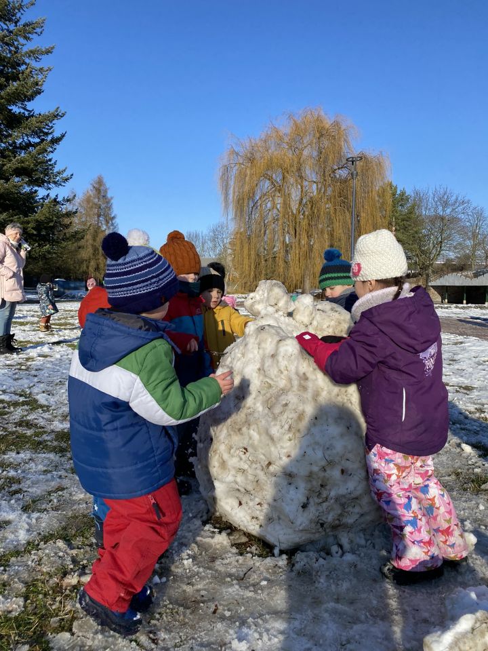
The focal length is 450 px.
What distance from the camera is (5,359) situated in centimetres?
676

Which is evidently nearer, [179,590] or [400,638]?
[400,638]

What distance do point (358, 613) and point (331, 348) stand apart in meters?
1.10

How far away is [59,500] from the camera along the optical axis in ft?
9.00

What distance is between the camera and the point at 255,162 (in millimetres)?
18359

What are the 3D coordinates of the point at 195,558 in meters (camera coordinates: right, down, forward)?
(-0.24, 1.14, 2.19)

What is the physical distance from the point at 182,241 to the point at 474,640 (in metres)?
2.65

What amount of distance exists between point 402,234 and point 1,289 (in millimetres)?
38306

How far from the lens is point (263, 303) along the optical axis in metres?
2.73

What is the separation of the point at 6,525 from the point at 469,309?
23.2 metres

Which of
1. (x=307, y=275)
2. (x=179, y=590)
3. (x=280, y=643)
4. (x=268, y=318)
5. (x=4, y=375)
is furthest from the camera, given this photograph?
(x=307, y=275)

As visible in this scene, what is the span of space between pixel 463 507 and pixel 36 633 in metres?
2.30

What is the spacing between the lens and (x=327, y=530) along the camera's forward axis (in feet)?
7.11

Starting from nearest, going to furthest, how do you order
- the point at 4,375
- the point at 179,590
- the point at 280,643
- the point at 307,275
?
the point at 280,643
the point at 179,590
the point at 4,375
the point at 307,275

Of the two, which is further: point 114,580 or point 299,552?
point 299,552

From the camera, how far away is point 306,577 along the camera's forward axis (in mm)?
2029

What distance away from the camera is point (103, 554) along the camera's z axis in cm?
195

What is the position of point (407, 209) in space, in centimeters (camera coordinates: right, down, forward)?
(1540, -1093, 4200)

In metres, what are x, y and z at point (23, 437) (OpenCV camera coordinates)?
(-1.85, 0.94, 3.75)

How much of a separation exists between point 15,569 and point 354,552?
1.62 metres

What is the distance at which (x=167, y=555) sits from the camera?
7.30 ft

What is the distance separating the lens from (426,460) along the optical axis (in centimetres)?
211
